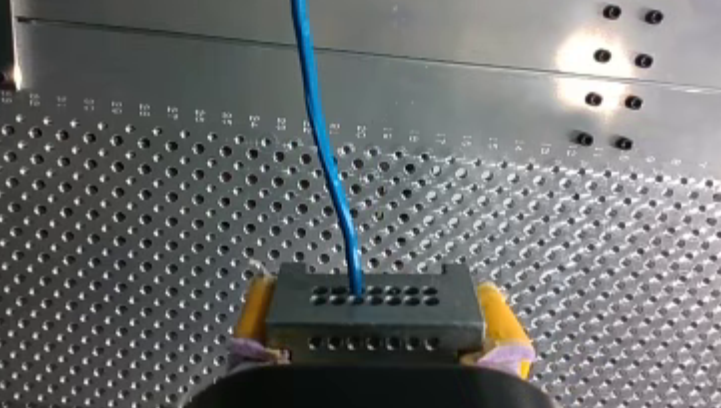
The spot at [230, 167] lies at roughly 45.8 centimetres from the camera.
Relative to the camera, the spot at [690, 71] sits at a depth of 43.5 centimetres.
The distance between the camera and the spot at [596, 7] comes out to 42.2 centimetres.
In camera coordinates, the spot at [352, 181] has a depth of 46.1 centimetres.
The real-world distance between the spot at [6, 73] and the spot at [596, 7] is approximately 41.8 centimetres.
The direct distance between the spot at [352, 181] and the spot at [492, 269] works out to 13.4 centimetres.
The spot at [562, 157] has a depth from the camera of 45.4 centimetres.
